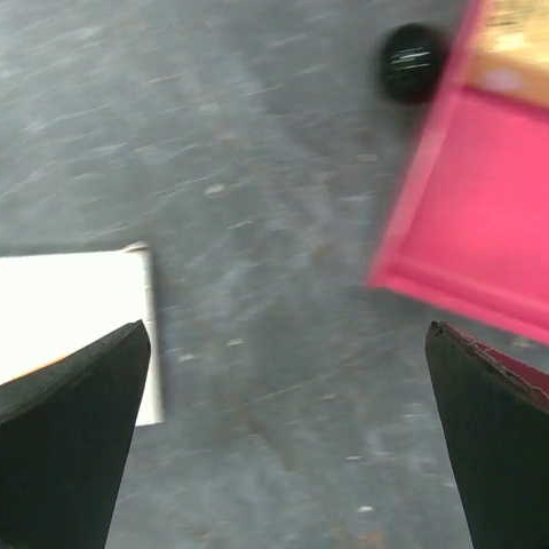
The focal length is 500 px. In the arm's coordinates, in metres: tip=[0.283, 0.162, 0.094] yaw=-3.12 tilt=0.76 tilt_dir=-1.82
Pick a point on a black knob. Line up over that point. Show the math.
Black knob: at (413, 54)
Where the gripper would land: (243, 281)
Gap right in the image: about 0.059 m
Gap up in the image: about 0.093 m
Image right, in the arm's axes = (cos(yaw), sin(yaw)) = (cos(-3.12), sin(-3.12)) = (-1.000, -0.022)
Image up, in the arm's axes = (-sin(yaw), cos(yaw)) = (0.022, -1.000)
Move = gap right * image right + gap up * image up = 0.059 * (-1.000, -0.022) + 0.093 * (0.022, -1.000) = (-0.057, -0.094) m
Target = tip + move = (0.283, 0.162) + (-0.057, -0.094) = (0.226, 0.068) m
Length of the move = sqrt((-0.057)^2 + (-0.094)^2) = 0.110 m
Already lined up (within 0.02 m)? 0.110 >= 0.02, so no
